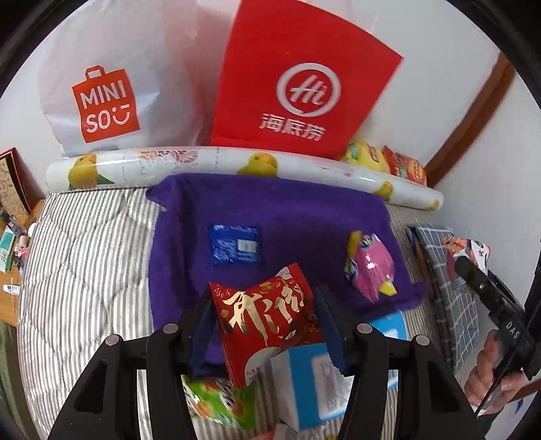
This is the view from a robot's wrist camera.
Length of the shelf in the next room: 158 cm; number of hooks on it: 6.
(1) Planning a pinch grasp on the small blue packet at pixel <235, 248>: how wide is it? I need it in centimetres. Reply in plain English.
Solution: About 5.6 centimetres.
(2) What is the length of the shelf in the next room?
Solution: 158 cm
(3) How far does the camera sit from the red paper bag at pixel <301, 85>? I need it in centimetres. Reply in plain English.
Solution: It's about 20.9 centimetres away.
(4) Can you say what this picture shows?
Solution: It shows a black gripper over a striped surface with a purple cloth, several colourful packets, a printed roll and two shopping bags.
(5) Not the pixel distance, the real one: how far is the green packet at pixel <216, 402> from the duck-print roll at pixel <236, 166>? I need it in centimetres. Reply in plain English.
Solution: 25.4 centimetres
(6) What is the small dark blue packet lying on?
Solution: The small dark blue packet is lying on the purple cloth.
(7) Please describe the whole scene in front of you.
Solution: You are looking down at a striped surface where a purple cloth is spread out, with shiny packets on and around it. A long white roll with a yellow print lies across the far side, with a white bag and a red bag behind it. Your black gripper is at the bottom, and part of another black device and a hand can be seen at the right.
